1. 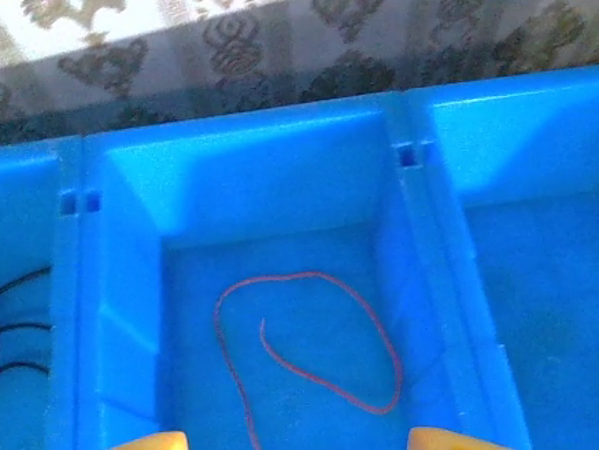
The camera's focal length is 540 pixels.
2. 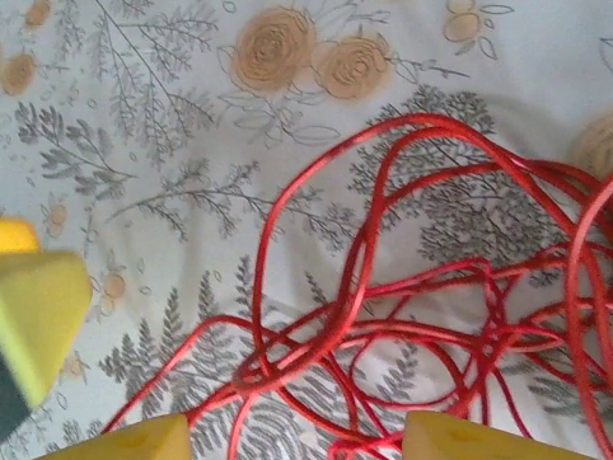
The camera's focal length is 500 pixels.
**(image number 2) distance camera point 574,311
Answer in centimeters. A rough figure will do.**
Close to 13 cm.

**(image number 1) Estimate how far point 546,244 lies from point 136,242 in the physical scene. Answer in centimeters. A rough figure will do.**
That's roughly 25 cm.

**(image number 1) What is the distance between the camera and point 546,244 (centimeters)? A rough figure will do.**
That's 34 cm.

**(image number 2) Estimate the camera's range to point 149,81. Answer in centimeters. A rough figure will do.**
Its depth is about 25 cm.

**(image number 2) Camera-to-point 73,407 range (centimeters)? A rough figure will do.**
Looks like 23 cm.

